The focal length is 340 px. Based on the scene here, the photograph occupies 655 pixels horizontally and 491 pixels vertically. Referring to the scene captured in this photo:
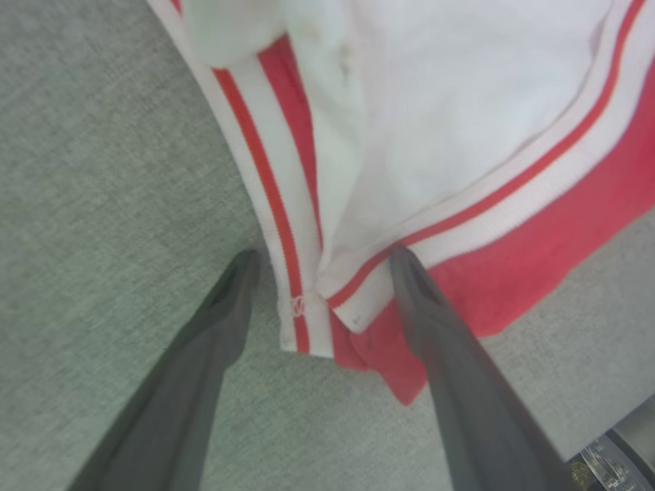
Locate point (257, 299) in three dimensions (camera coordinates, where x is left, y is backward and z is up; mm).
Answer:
(21, -102, -16)

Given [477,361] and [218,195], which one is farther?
[218,195]

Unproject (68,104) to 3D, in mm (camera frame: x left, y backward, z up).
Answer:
(62, -80, 34)

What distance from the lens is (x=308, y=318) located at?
0.105 metres

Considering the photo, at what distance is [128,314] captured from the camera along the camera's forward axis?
99 mm

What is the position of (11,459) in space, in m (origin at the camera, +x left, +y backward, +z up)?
(0.108, -0.113, -0.073)

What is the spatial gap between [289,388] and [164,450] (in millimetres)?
60

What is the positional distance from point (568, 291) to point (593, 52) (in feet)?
0.264

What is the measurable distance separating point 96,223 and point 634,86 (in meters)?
0.160

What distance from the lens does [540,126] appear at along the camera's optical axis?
94 millimetres

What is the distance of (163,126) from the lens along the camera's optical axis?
83 millimetres

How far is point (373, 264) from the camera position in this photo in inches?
4.05

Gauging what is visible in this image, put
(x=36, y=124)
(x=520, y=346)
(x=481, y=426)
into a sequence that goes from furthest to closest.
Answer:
1. (x=520, y=346)
2. (x=36, y=124)
3. (x=481, y=426)

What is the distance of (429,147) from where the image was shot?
0.092 m

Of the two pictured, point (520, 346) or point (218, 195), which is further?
point (520, 346)

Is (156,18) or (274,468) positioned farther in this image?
(274,468)

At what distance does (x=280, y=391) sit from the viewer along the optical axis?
115 mm

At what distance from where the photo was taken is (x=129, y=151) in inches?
3.32

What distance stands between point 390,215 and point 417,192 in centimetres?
1.0

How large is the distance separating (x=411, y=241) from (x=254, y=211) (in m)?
0.048

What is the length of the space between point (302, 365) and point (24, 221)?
0.088 m

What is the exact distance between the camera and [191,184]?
0.088 meters

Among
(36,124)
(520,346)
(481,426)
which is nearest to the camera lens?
(481,426)
